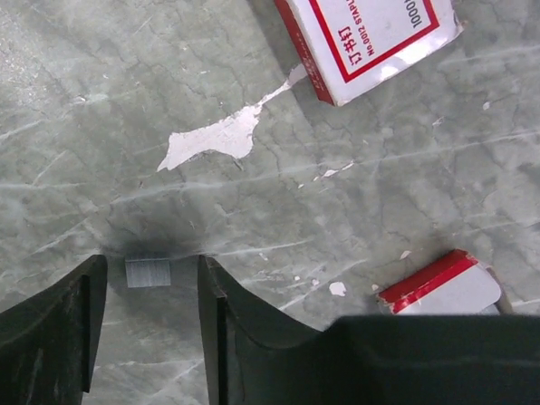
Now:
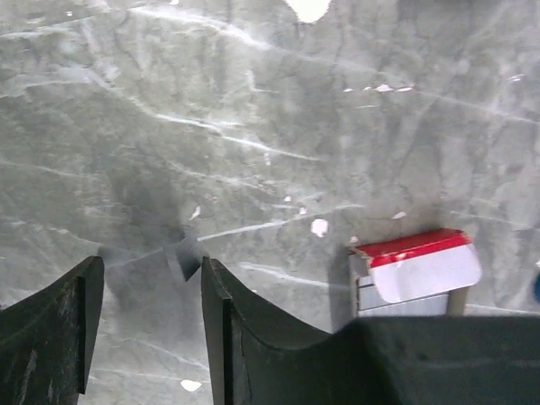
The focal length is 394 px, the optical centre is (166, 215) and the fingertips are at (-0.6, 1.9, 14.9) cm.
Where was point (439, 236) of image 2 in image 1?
[449, 261]
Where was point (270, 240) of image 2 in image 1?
[300, 313]
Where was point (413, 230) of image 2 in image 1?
[426, 261]
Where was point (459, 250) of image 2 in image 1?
[470, 272]
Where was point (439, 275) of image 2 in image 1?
[461, 301]
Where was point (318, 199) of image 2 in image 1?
[323, 269]
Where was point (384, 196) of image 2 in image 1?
[381, 245]
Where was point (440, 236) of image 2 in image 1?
[449, 263]
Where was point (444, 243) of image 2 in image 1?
[453, 269]
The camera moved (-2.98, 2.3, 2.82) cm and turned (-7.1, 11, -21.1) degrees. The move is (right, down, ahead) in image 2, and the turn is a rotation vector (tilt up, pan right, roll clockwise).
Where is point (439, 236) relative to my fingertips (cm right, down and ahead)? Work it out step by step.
Match in image 1: (449, 261)
Lens distortion: small
With the camera's turn undone = (449, 261) rotated by (7.1, -11, 21.1) degrees = (323, 285)
Shift in x = 323 − 439 = -116 px
Pixels from centre = 323 − 166 = 157 px
Depth = (focal length × move right − pixels from centre × move ahead) / shift = (394 × (-2.98) − 157 × 2.82) / (-116) = (-1174.12 − 442.74) / (-116) = -1616.86 / (-116) = 13.9 cm
Right of the camera ≈ 9.8 cm
Down from the camera ≈ 0.7 cm
From the fingertips = (right, down, depth) − fingertips = (9.8, 0.7, 13.9) − (-0.6, 1.9, 14.9) = (10.4, -1.2, -1.0) cm
Between the fingers? no
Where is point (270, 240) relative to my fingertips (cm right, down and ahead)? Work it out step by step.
Match in image 1: (300, 313)
Lens distortion: small
With the camera's turn undone = (300, 313) rotated by (7.1, -11, 21.1) degrees = (187, 286)
Shift in x = 187 − 270 = -83 px
Pixels from centre = 187 − 166 = 21 px
Depth = (focal length × move right − pixels from centre × move ahead) / shift = (394 × (-2.98) − 21 × 2.82) / (-83) = (-1174.12 − 59.22) / (-83) = -1233.34 / (-83) = 14.9 cm
Right of the camera = (x − centre x) × depth / focal length = (270 − 166) × 14.9 / 394 = 3.9 cm
Down from the camera = (y − centre y) × depth / focal length = (240 − 215) × 14.9 / 394 = 0.9 cm
From the fingertips = (right, down, depth) − fingertips = (3.9, 0.9, 14.9) − (-0.6, 1.9, 14.9) = (4.5, -1.0, 0.0) cm
Between the fingers? maybe
